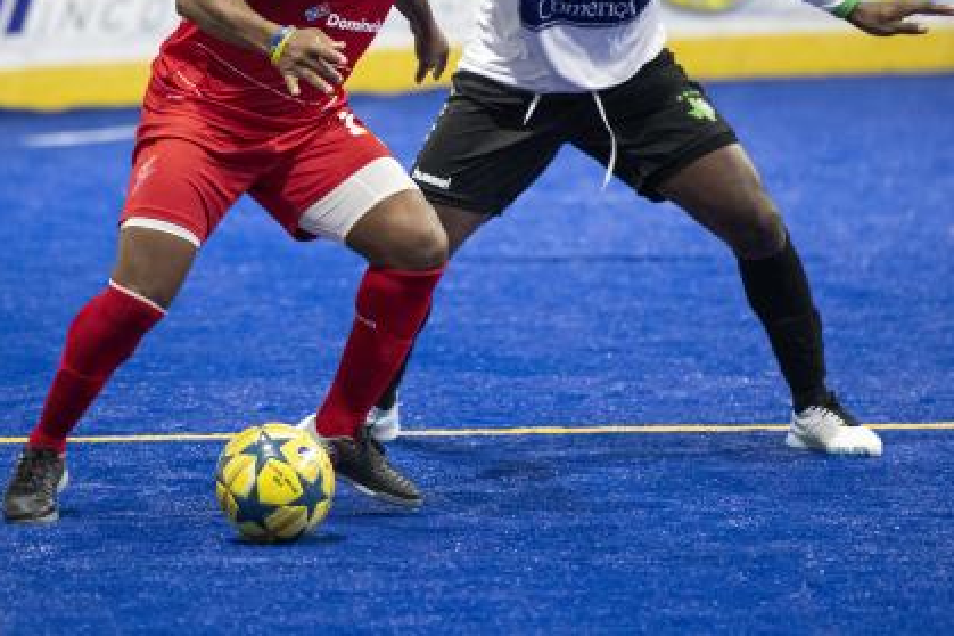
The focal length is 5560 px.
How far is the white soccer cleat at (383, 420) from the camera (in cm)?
1556.2
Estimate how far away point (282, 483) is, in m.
13.289
